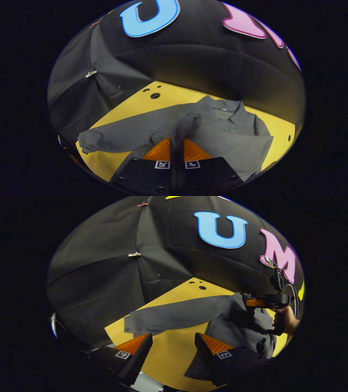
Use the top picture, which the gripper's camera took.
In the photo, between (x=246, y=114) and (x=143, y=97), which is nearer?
(x=246, y=114)

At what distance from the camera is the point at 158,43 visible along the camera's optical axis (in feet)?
0.93

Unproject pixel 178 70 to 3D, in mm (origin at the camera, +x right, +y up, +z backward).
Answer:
(20, 163, -399)

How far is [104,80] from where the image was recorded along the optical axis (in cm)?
55.7

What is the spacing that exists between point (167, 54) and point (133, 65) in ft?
1.15

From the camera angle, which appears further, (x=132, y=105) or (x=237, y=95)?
(x=132, y=105)

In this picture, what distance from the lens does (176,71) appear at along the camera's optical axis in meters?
0.41

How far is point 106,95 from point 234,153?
947mm

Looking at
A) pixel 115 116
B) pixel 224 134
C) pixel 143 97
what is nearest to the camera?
pixel 224 134

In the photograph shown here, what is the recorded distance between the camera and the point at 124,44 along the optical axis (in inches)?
13.73

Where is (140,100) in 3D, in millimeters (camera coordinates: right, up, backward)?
(-184, -4, -453)

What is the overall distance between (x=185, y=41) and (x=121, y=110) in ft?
1.52

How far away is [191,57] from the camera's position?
29.2cm

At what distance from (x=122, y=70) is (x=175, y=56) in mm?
456

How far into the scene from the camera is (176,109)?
33.8 centimetres

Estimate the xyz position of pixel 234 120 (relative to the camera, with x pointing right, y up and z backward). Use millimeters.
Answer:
(223, -85, -263)

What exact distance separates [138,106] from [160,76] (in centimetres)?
25.9

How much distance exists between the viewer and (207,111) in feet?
1.02

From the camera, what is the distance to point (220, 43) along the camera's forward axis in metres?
0.18

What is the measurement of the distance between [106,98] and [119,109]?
0.41 m

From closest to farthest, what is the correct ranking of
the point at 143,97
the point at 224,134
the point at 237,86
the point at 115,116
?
the point at 224,134 → the point at 237,86 → the point at 115,116 → the point at 143,97

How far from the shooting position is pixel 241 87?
280 millimetres

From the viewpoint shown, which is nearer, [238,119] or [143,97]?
[238,119]
